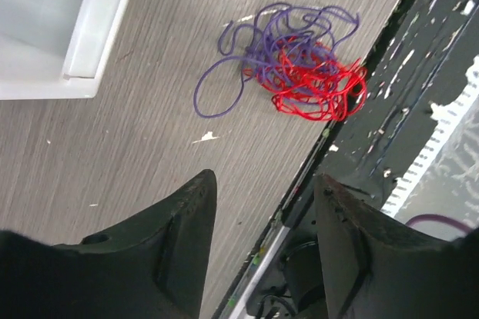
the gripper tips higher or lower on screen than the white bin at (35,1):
Lower.
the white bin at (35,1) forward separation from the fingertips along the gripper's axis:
5.2 inches.
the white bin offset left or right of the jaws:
6.2 inches to the left.
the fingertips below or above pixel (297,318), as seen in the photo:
Above.
